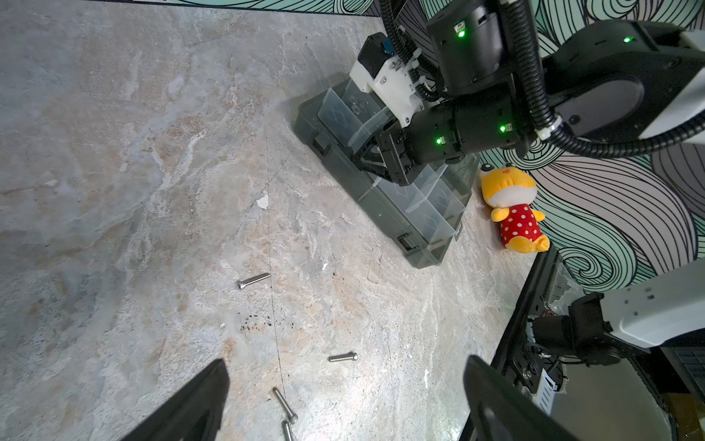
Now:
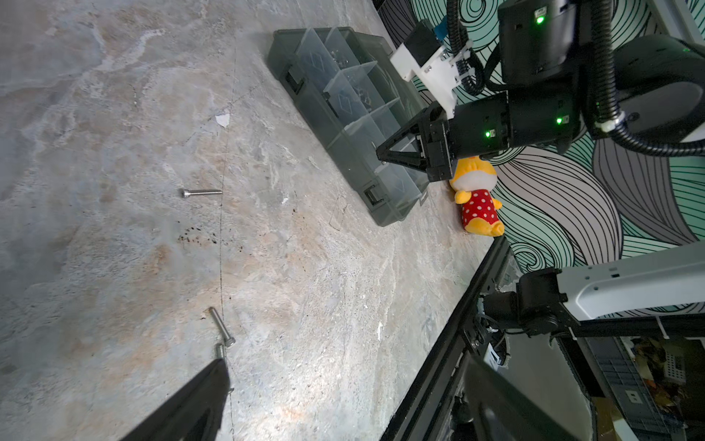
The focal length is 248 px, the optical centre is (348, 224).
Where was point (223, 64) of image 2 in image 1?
[256, 145]
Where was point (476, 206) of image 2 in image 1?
[516, 223]
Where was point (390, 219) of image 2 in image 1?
[425, 261]
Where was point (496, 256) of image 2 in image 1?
[543, 269]
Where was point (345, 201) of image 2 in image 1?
[380, 250]
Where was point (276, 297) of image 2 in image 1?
[327, 366]
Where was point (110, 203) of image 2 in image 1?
[185, 310]
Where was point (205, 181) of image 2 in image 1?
[255, 268]
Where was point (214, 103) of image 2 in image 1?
[253, 188]
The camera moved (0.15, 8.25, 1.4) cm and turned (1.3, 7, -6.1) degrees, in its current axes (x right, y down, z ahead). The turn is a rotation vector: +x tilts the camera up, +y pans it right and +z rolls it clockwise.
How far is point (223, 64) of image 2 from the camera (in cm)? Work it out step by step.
In image 1: (256, 145)
Lens distortion: small, but non-square pixels can throw off triangulation
Estimated depth ≈ 31.9 cm
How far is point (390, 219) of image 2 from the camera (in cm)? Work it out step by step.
In image 1: (425, 261)
Lens distortion: small
With the camera's turn undone = (425, 261) rotated by (-1.3, -7, 6.1) degrees = (389, 272)
Disparity in y = 272 - 219 = 53 px
Pixels from centre = 272 - 224 = 48 px
Depth = (focal length · move down - pixels from centre · move ahead) / disparity = (248 · 8.25 - 48 · 1.4) / 53 = (2046 - 67.2) / 53 = 1978.8 / 53 = 37.3 cm
